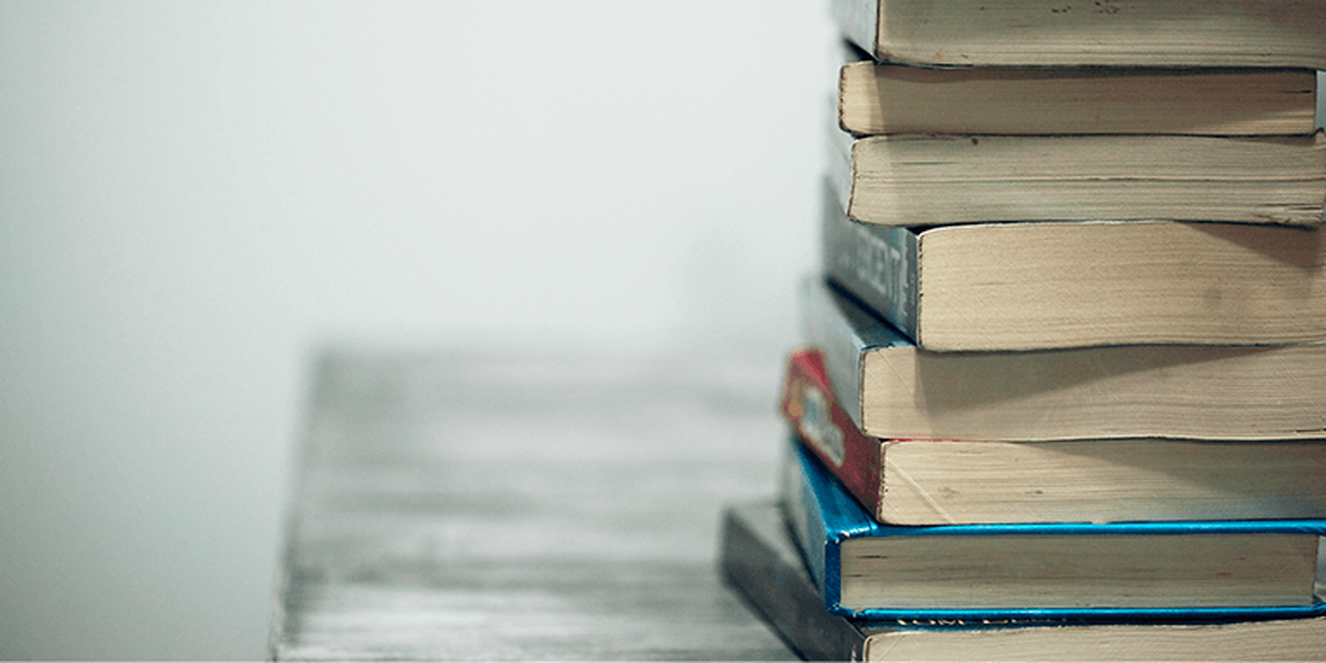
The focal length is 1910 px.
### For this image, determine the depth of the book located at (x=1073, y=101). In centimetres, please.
44.9

